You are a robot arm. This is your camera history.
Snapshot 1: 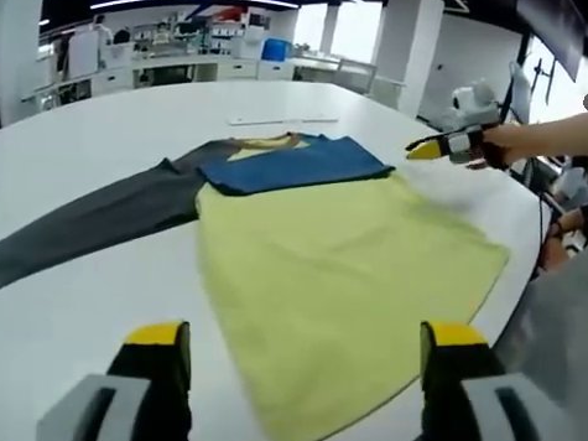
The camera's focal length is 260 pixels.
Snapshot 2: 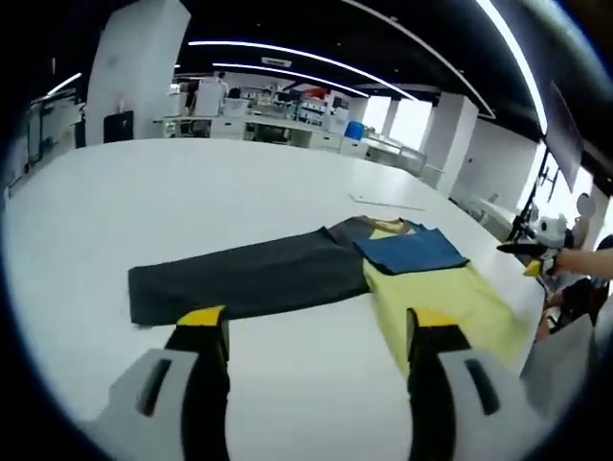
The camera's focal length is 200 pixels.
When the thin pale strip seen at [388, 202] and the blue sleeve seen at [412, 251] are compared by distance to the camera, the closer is the blue sleeve.
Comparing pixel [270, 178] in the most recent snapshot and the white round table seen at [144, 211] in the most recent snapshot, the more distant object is pixel [270, 178] in the most recent snapshot.
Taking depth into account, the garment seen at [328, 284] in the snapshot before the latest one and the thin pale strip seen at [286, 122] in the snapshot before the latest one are 465 millimetres apart.
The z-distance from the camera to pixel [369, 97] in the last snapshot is 6309 millimetres.
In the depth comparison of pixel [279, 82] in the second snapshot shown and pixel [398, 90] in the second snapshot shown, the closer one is pixel [398, 90] in the second snapshot shown.
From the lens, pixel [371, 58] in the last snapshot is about 3484 millimetres away.
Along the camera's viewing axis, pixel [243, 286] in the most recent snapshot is 227 millimetres out.
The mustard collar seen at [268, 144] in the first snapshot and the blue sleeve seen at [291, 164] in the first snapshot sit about 86 millimetres from each other.
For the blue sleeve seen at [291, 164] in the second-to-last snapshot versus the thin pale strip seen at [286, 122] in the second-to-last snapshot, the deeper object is the thin pale strip.
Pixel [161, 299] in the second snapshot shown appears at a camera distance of 168 millimetres.
